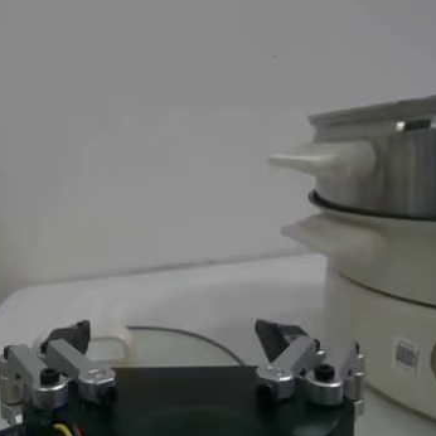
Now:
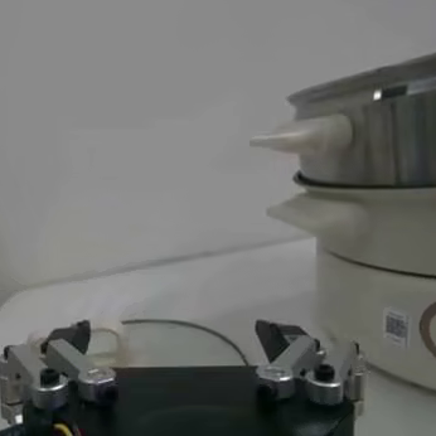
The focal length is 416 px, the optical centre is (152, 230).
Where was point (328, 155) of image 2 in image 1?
[349, 181]
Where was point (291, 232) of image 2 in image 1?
[296, 246]
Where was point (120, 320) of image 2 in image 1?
[125, 326]
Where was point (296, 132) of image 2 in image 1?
[320, 156]
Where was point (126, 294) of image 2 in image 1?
[129, 299]
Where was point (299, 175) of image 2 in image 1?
[314, 195]
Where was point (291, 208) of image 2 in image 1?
[306, 229]
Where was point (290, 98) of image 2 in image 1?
[311, 120]
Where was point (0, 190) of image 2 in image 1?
[8, 188]
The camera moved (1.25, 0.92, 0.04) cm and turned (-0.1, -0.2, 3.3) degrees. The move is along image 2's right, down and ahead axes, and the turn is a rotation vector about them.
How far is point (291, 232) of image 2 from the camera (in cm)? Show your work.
Same point in image 1: (296, 246)
Lens distortion: small
Corrected for the turn = (296, 246) rotated by (0.1, 0.2, -3.3) degrees = (298, 237)
Shift in x = 298 - 291 = 7 px, too small to triangulate
Estimated depth ~ 71.2 cm
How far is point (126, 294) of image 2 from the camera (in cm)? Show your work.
Same point in image 1: (129, 299)
Lens distortion: small
Corrected for the turn = (129, 299) rotated by (0.1, 0.2, -3.3) degrees = (134, 299)
Shift in x = 134 - 126 = 8 px, too small to triangulate
Estimated depth ~ 61.2 cm
